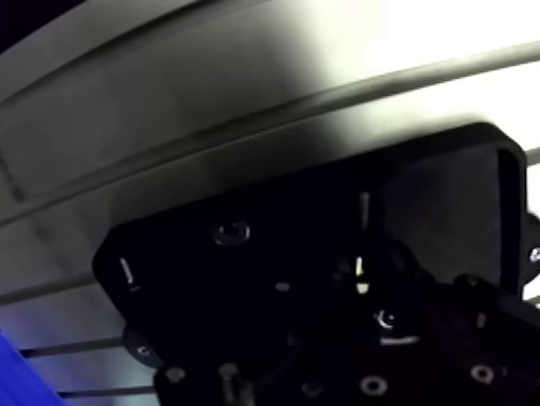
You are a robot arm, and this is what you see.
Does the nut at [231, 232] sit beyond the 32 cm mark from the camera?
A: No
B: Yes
A
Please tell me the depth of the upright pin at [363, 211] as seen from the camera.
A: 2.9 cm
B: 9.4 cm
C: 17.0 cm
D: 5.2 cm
C
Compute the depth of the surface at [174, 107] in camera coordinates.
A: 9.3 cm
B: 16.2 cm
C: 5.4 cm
B
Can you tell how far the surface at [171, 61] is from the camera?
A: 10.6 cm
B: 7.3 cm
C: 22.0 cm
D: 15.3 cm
D
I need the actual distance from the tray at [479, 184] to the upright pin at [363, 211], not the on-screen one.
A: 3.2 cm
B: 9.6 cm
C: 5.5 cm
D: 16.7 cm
C
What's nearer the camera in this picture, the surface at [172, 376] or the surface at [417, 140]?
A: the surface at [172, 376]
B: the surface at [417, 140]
A
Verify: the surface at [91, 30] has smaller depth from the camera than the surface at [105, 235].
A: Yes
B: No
A
